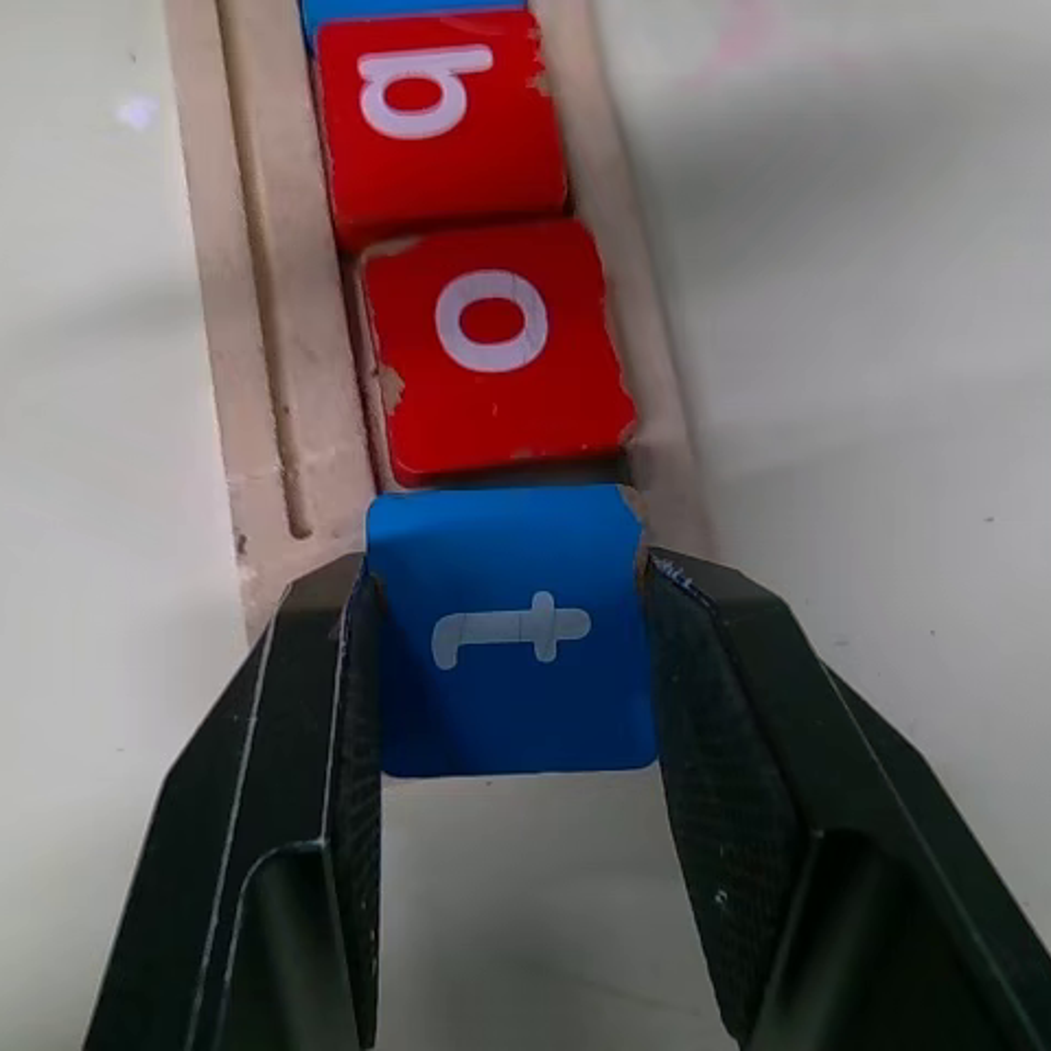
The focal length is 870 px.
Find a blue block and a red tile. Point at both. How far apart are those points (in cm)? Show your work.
Blue block: at (530, 684), depth: about 9.4 cm
Red tile: at (495, 355), depth: about 11.3 cm
Offset in the image plane: about 3.9 cm
Depth offset = 11.3 - 9.4 = 1.9 cm
Distance = sqrt(offset in the image plane^2 + depth offset^2) = sqrt(3.9^2 + 1.9^2) = 4.3 cm
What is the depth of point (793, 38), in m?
0.141
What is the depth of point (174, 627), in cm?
12.0
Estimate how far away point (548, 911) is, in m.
0.100
